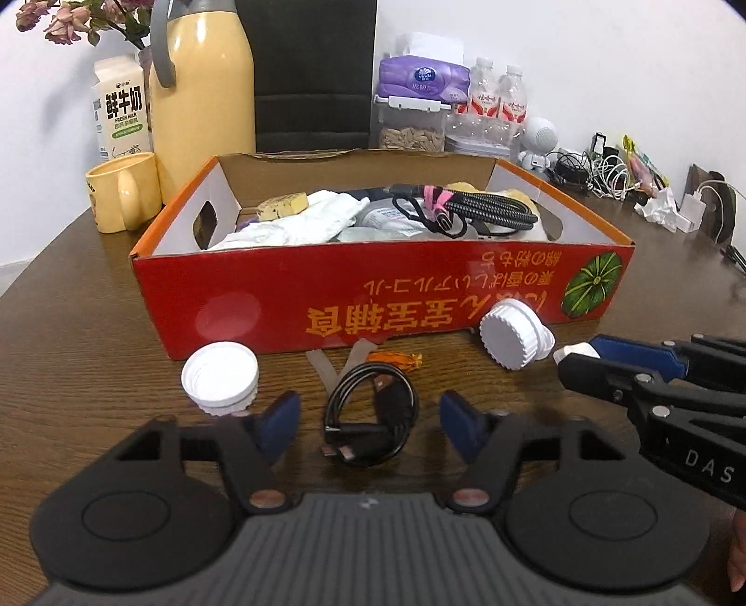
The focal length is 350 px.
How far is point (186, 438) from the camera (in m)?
0.080
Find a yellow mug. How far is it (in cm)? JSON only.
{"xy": [124, 191], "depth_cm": 27.9}
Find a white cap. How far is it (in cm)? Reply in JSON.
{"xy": [220, 375], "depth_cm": 16.1}
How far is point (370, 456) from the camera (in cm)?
13.9
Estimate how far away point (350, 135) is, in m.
0.490
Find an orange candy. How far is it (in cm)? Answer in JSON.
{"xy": [397, 359], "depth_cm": 18.5}
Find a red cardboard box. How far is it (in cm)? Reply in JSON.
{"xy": [327, 299], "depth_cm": 17.5}
